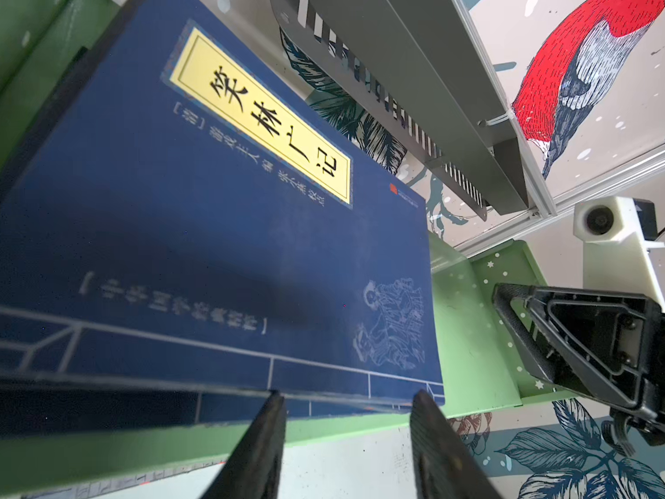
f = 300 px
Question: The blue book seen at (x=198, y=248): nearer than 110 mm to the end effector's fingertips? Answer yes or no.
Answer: Yes

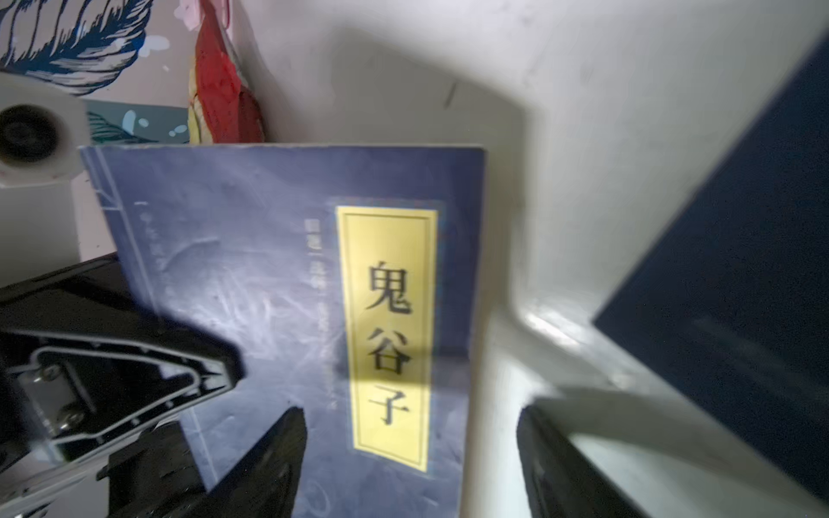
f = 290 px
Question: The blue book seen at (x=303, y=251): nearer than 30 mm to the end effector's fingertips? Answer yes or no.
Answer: No

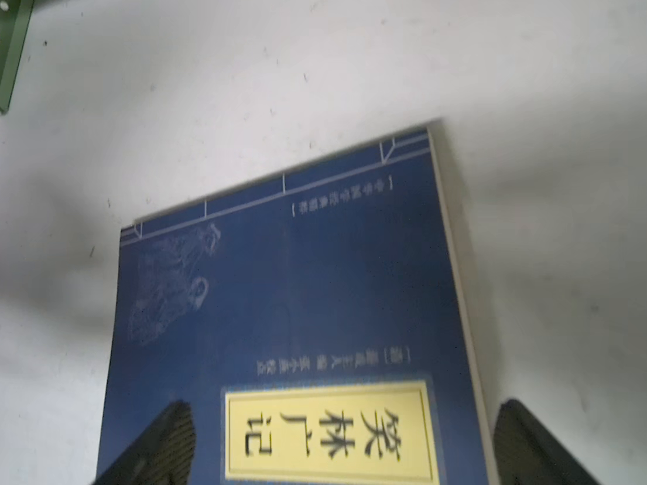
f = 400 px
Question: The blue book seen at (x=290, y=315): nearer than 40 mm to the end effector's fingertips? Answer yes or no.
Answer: No

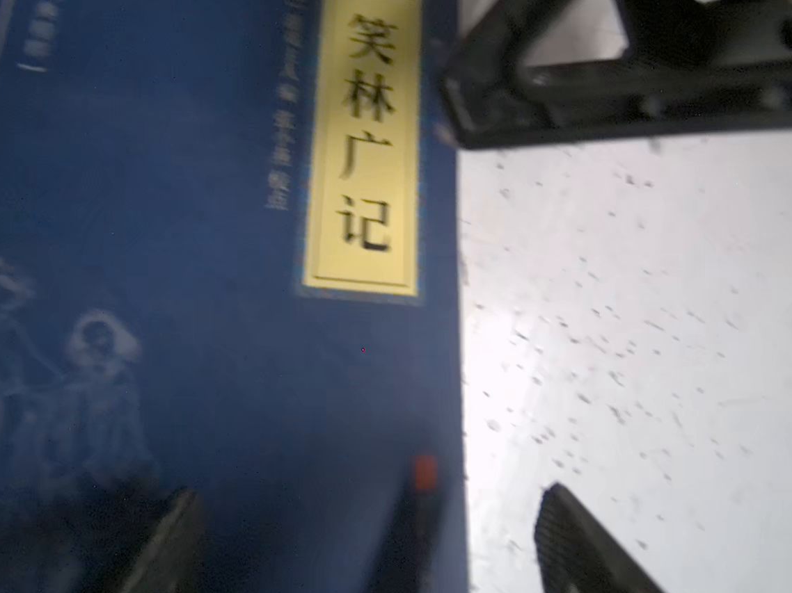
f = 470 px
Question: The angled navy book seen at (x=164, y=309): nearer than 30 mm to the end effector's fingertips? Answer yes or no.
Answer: No

